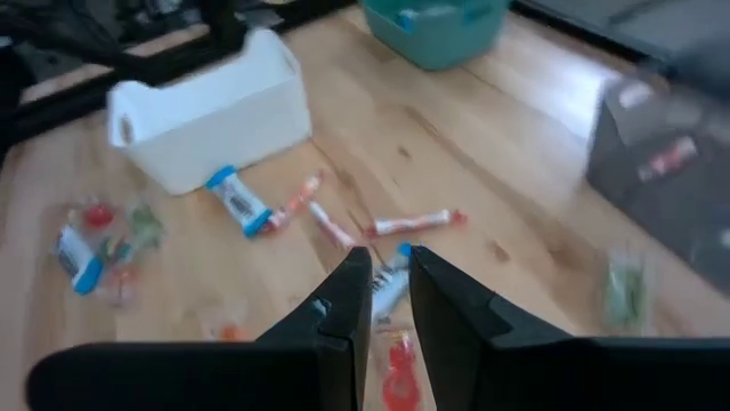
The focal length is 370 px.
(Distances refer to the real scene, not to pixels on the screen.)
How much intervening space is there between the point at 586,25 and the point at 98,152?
2.091 ft

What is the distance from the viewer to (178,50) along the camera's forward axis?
1.899 ft

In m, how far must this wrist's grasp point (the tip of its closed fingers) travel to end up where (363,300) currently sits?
0.038

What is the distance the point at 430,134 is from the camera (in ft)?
1.301

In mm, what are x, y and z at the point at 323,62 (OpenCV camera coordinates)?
(-57, -201, 530)

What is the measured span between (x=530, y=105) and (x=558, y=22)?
0.162m

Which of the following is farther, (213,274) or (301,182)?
(301,182)

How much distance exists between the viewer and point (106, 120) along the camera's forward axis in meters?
0.535

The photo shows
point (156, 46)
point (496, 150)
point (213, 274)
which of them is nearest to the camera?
point (213, 274)

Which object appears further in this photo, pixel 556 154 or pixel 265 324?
pixel 556 154

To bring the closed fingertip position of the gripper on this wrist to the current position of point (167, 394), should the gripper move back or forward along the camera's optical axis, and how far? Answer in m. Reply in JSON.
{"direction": "back", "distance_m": 0.075}

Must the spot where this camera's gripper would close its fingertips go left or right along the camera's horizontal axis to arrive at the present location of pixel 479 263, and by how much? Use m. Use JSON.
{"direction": "right", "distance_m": 0.080}

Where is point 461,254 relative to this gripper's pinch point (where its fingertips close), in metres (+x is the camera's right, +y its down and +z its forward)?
(0.068, 0.022, 0.190)

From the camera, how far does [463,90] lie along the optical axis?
434mm

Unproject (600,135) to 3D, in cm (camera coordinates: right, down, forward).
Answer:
(18.5, -5.3, 28.8)

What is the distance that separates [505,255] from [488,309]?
9.47 inches

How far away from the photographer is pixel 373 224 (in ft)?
1.092

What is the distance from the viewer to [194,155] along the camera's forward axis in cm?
37.2

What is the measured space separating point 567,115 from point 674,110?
3.37 inches

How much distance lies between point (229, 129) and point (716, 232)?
0.391 meters

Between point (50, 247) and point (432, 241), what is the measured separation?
0.394m

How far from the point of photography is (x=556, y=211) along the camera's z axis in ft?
1.013

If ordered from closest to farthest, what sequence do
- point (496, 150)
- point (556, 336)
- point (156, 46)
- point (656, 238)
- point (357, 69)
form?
1. point (556, 336)
2. point (656, 238)
3. point (496, 150)
4. point (357, 69)
5. point (156, 46)

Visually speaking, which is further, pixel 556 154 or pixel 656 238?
pixel 556 154

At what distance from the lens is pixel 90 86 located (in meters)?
0.563

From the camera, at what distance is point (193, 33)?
25.41 inches

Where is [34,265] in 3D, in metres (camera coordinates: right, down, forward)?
(-0.334, 0.063, 0.373)
